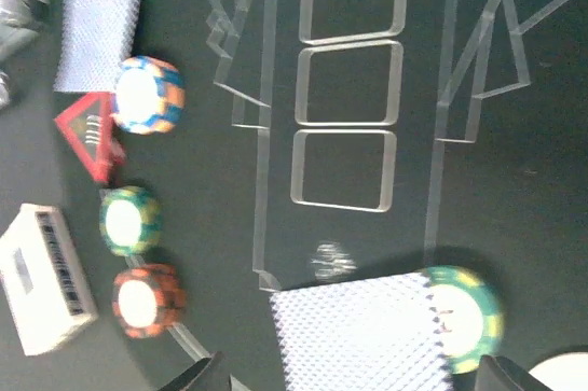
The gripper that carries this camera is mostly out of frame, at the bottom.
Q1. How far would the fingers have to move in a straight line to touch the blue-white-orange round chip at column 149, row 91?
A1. The gap from the gripper tips to the blue-white-orange round chip at column 149, row 91 is around 19.6cm.

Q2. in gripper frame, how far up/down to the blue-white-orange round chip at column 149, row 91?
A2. The gripper's vertical error to the blue-white-orange round chip at column 149, row 91, expressed in its own frame, is 4.2cm up.

